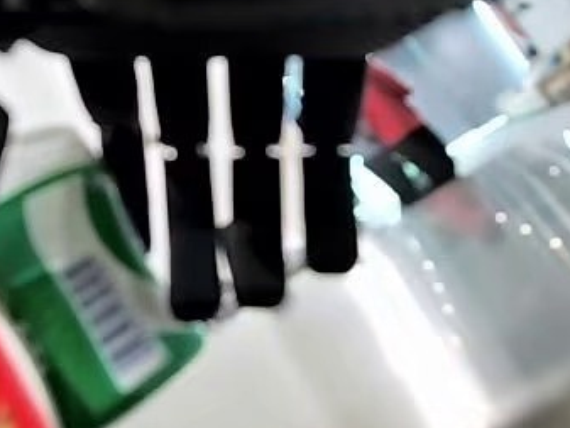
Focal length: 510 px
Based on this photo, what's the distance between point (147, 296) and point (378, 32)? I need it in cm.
9.1 centimeters
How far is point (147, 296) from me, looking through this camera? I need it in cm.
13.1 centimeters
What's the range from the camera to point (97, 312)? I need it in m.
0.124 meters
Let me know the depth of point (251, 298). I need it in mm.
123 millimeters
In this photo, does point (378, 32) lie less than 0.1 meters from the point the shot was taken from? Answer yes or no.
Yes
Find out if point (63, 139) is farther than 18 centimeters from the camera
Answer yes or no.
No
